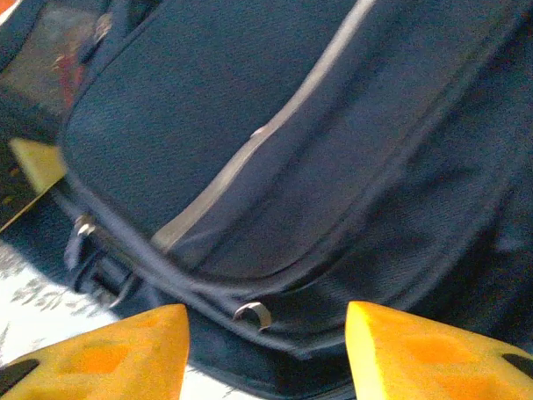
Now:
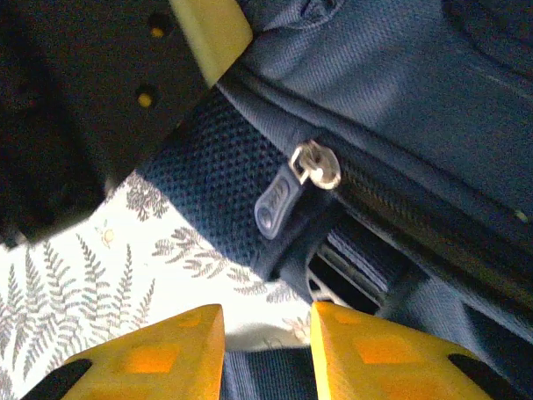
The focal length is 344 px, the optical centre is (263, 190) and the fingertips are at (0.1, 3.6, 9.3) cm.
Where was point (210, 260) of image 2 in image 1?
[53, 297]
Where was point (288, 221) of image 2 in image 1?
[80, 257]
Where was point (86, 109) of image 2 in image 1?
out of view
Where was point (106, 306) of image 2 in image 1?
out of view
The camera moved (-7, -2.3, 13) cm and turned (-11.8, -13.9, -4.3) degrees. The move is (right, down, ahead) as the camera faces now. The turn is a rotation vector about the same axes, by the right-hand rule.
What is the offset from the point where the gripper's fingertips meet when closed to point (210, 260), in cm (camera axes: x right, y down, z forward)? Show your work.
In image 1: (53, 297)
Lens distortion: small
Without the rotation = (53, 297) rotated by (11.8, 13.9, 4.3) degrees = (156, 205)
Parallax in y = 205 - 260 = -55 px
Pixels from centre = 205 - 190 = 15 px
Depth = (focal length × move down - pixels from centre × move ahead) / parallax = (344 × (-2.3) - 15 × 13) / (-55) = (-791.2 - 195) / (-55) = -986.2 / (-55) = 17.9 cm
Right of the camera = (x - centre x) × depth / focal length = (210 - 263) × 17.9 / 344 = -2.8 cm
Down from the camera = (y - centre y) × depth / focal length = (260 - 190) × 17.9 / 344 = 3.6 cm
Offset = (right, down, depth) - fingertips = (-2.8, 3.6, 17.9) - (0.1, 3.6, 9.3) = (-2.9, 0.0, 8.6) cm
Between the fingers? no
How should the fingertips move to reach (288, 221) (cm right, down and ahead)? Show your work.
In image 1: (80, 257)
Lens distortion: small
Without the rotation = (80, 257) rotated by (11.8, 13.9, 4.3) degrees = (177, 173)
Parallax in x = 177 - 288 = -111 px
Pixels from centre = 177 - 263 = -86 px
Depth = (focal length × move right - pixels from centre × move ahead) / parallax = (344 × (-7) - (-86) × 13) / (-111) = (-2408 - (-1118)) / (-111) = -1290 / (-111) = 11.6 cm
Right of the camera = (x - centre x) × depth / focal length = (288 - 263) × 11.6 / 344 = 0.8 cm
Down from the camera = (y - centre y) × depth / focal length = (221 - 190) × 11.6 / 344 = 1.0 cm
Offset = (right, down, depth) - fingertips = (0.8, 1.0, 11.6) - (0.1, 3.6, 9.3) = (0.7, -2.6, 2.3) cm
Between the fingers? no
